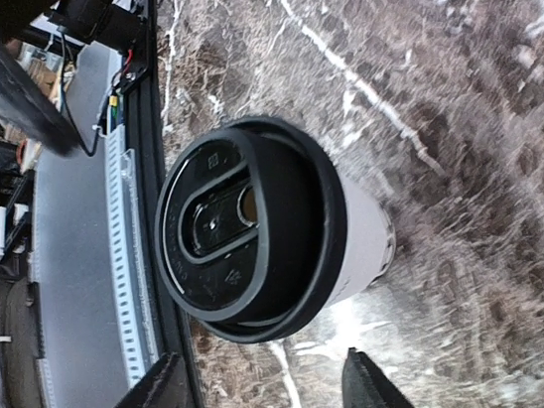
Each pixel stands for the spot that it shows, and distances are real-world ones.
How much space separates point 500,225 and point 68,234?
22.30 inches

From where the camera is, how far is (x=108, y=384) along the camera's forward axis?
36.6cm

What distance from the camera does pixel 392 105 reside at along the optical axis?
0.702ft

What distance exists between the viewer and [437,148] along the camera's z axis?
0.632 feet

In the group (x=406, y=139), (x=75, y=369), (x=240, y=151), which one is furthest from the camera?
(x=75, y=369)

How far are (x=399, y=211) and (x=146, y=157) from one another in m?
0.291

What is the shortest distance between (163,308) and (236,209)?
0.814 feet

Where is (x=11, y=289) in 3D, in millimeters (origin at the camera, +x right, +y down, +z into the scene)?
(-744, 250, 756)

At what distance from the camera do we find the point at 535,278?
14.7 cm

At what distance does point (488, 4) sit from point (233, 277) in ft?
0.788

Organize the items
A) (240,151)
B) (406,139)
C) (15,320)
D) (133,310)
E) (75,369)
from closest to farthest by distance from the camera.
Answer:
(240,151), (406,139), (133,310), (75,369), (15,320)

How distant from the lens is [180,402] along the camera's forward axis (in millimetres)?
91

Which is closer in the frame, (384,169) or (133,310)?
(384,169)

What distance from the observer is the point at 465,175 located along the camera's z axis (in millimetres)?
181

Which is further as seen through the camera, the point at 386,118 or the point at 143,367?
the point at 143,367

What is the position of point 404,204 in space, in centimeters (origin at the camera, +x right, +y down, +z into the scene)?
(8.3, 0.0, 20.1)

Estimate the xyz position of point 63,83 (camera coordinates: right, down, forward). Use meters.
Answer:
(-0.447, -0.256, 0.602)

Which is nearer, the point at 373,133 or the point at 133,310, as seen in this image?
the point at 373,133

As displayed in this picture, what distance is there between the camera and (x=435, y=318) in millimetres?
179

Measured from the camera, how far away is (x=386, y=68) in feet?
0.719

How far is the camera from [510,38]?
0.546 ft

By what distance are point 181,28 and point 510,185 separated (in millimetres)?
401
